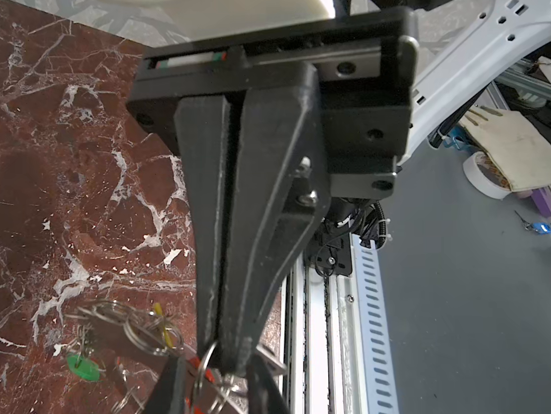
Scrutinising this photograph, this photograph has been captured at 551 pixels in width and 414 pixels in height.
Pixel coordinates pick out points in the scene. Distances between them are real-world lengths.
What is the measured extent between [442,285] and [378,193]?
18.84 inches

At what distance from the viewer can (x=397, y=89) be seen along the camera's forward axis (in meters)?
0.117

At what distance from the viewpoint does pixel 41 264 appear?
0.350 m

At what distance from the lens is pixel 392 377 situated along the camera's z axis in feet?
1.489

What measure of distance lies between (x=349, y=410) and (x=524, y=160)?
2.003 ft

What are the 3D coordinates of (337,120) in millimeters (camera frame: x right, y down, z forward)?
(21, -29, 125)

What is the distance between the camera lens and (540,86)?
1142 mm

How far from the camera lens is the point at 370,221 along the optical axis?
0.577 meters

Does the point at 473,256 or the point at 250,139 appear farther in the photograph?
the point at 473,256

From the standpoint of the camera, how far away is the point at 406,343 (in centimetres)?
48.8

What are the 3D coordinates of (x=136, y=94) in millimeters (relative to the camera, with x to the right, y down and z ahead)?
(-53, -40, 118)

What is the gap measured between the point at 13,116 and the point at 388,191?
0.523 m

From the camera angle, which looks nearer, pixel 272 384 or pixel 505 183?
pixel 272 384

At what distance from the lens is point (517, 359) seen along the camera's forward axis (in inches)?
21.51

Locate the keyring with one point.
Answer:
[119, 332]

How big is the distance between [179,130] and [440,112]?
14.02 inches

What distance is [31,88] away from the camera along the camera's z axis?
462mm

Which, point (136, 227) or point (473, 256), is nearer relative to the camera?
point (136, 227)
